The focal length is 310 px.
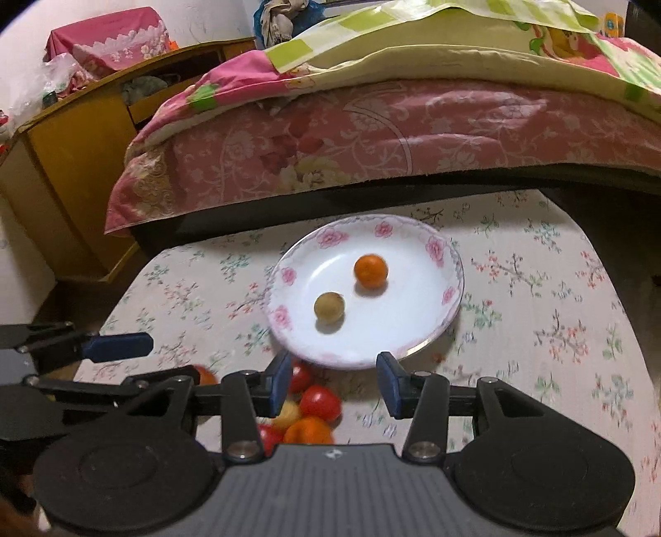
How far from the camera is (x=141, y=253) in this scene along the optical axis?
79.6 centimetres

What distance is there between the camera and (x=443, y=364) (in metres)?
0.232

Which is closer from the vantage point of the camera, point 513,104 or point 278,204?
point 513,104

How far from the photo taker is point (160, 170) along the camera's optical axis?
376mm

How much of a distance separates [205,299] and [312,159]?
0.209 meters

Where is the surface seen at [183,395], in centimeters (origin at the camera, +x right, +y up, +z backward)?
(-4.2, -3.1, -7.4)

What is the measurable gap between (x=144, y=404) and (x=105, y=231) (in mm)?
498

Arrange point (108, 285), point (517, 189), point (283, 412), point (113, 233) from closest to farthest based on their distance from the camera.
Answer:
point (283, 412)
point (517, 189)
point (113, 233)
point (108, 285)

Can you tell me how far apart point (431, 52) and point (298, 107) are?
0.539 feet

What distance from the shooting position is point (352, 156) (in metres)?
0.322

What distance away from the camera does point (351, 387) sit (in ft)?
0.780

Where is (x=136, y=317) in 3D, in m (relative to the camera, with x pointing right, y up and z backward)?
(-0.264, -0.044, -0.345)

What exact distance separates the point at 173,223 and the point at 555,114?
1.786 ft

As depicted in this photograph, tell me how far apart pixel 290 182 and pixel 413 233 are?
0.159 metres

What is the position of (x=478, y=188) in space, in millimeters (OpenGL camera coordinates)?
(164, 110, -314)

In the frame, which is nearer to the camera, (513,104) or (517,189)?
(513,104)

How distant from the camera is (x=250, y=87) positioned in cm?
27.8

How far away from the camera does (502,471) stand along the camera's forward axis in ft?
0.145

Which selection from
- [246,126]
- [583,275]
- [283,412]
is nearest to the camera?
[283,412]

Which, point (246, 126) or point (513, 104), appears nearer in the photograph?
point (513, 104)

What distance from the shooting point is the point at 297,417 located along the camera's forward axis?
0.693 feet

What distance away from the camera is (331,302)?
269 mm

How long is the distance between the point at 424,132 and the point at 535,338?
0.768 ft
